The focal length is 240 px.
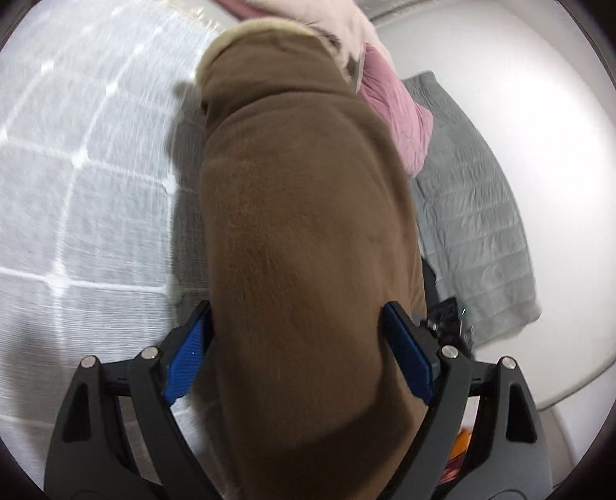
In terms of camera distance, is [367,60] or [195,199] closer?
[195,199]

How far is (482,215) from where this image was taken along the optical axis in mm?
1023

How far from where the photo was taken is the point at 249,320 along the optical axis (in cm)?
8.9

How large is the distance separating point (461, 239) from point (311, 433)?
52.11 inches

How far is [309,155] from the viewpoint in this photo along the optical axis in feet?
0.342

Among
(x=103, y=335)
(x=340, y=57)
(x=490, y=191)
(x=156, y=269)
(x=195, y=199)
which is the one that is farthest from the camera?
(x=490, y=191)

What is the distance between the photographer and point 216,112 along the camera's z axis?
129 millimetres

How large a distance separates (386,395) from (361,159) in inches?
4.57

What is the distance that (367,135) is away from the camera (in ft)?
0.412

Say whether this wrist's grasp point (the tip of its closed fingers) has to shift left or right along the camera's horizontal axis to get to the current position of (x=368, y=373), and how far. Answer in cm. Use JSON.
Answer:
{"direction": "right", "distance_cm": 2.9}

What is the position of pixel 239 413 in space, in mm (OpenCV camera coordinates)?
(-25, 70, 80)

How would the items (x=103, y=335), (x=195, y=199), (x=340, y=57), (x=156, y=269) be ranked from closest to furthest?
1. (x=103, y=335)
2. (x=156, y=269)
3. (x=195, y=199)
4. (x=340, y=57)

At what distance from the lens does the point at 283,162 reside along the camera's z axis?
0.102 m

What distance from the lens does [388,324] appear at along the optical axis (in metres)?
0.100

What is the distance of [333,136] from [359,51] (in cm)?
67.4

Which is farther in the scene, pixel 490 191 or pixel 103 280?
pixel 490 191

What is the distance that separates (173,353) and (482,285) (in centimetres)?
136.1

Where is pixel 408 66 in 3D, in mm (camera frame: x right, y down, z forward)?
(891, -1454, 1368)

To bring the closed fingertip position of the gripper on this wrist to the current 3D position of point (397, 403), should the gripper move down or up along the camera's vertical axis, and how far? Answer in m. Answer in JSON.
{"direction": "down", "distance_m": 0.036}

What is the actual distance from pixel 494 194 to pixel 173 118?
4.923ft

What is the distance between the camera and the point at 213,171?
11.1cm

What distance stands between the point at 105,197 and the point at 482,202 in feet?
4.881

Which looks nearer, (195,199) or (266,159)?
(266,159)

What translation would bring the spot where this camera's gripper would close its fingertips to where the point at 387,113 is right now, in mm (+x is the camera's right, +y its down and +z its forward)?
(265, -430, 464)

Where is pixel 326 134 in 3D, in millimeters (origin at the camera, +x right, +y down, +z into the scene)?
(14, -56, 110)

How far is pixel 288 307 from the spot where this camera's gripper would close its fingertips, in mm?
44

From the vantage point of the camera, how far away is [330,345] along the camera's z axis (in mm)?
85
